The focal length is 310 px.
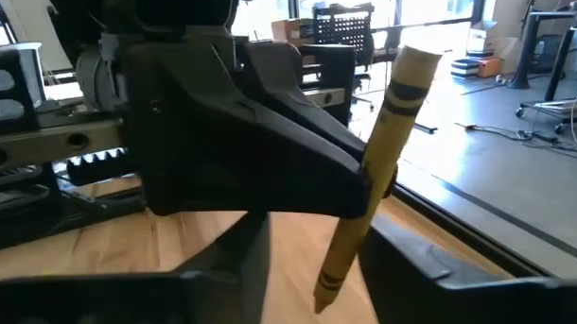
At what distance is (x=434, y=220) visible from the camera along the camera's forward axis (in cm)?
48.2

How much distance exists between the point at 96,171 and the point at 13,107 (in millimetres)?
30

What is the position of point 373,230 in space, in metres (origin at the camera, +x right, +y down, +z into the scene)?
(0.024, 0.020, 0.088)

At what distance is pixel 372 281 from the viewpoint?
0.292ft

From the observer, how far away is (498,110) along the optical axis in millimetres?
3331

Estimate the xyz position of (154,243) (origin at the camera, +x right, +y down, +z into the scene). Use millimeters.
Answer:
(-218, 133, 499)

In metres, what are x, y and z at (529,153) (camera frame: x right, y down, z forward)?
(1.995, -0.071, 2.494)

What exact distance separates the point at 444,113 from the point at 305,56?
3726 millimetres

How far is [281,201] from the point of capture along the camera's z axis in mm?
89

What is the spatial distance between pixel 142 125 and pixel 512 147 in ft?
10.514

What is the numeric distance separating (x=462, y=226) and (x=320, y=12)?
2083mm

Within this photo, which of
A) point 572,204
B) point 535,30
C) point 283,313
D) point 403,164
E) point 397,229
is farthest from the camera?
point 535,30

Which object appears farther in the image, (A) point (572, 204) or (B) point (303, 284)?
(A) point (572, 204)

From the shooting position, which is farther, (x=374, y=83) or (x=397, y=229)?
(x=374, y=83)

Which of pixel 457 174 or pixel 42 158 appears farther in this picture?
pixel 457 174

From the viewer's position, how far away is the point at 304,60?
0.559 feet

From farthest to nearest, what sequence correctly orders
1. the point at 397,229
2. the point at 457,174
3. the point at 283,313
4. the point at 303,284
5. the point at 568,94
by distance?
1. the point at 568,94
2. the point at 457,174
3. the point at 303,284
4. the point at 283,313
5. the point at 397,229

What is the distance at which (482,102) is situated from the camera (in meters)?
3.649

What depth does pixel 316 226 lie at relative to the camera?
0.504 m

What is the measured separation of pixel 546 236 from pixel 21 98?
217.4 centimetres

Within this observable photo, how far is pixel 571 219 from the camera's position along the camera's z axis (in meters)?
1.727

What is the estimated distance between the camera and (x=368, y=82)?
3601 millimetres
